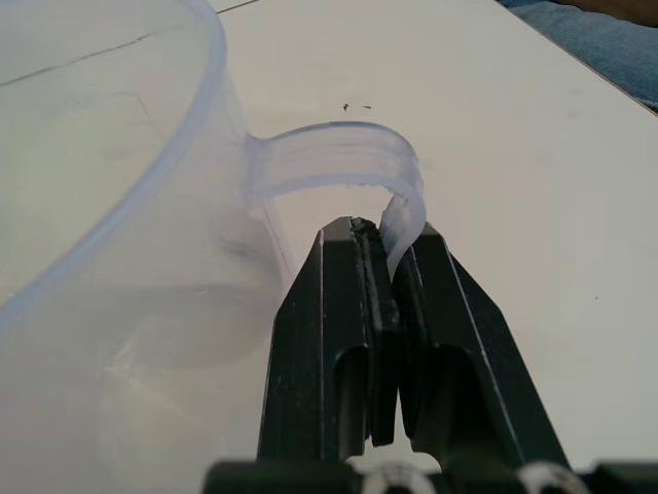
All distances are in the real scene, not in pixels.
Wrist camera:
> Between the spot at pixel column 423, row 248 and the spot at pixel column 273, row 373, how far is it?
0.032 metres
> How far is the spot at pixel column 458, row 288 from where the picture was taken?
0.065 metres
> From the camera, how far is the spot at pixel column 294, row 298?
0.065 metres
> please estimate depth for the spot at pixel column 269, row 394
0.058 metres
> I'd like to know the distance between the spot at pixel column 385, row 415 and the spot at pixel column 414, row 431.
0.006 metres
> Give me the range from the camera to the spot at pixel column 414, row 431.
0.066 metres
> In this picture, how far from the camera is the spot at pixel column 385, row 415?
0.065 metres
